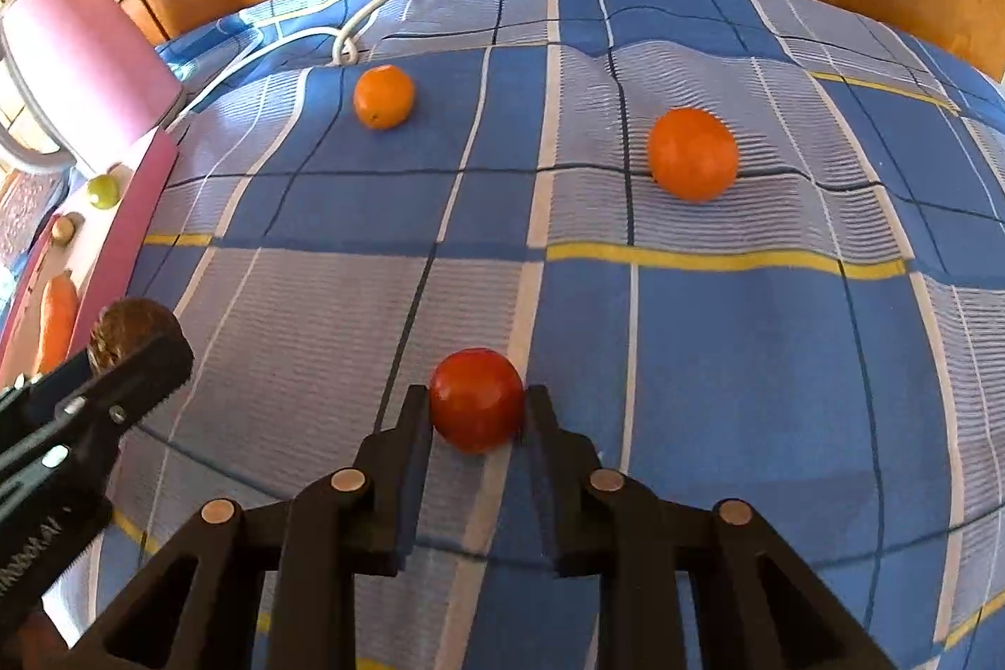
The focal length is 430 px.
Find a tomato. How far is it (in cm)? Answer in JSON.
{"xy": [475, 386], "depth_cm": 11.1}
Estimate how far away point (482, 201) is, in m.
0.184
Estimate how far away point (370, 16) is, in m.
0.336
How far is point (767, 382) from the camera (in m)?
0.114
